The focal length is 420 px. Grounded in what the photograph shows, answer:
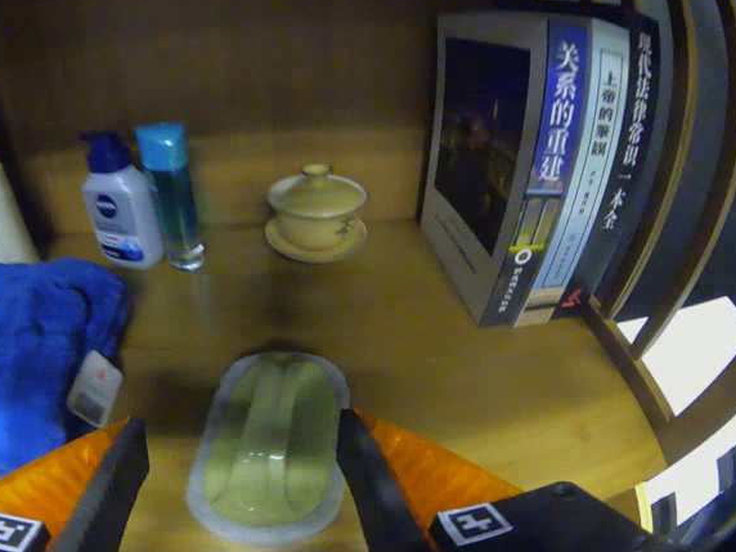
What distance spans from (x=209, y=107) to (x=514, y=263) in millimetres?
295

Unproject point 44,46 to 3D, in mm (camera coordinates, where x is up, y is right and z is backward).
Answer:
(248, -276, -244)

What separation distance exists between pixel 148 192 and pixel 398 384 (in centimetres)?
25.3

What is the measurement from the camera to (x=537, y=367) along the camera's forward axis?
0.288 metres

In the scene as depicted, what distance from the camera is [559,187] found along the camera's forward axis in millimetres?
242

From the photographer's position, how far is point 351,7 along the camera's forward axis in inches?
11.80

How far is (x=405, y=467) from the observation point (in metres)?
0.113

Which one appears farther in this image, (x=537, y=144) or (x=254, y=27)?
(x=254, y=27)

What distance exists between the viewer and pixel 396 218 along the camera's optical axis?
0.453 metres

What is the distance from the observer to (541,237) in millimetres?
267

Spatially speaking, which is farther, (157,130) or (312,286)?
(312,286)

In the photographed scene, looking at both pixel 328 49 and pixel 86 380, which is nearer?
pixel 86 380

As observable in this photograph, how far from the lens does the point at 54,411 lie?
0.510 ft

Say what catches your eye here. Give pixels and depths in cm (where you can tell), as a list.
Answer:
- saucer [331, 255]: 35.9 cm
- teal bottle [173, 192]: 29.2 cm
- wooden countertop [435, 358]: 29.0 cm
- clear wrapper [266, 444]

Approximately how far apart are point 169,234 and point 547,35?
328mm

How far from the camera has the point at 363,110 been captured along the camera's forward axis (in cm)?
36.7

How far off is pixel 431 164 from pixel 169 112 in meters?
0.253

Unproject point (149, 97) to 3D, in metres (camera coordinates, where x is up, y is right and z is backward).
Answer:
(0.189, -0.186, -0.311)
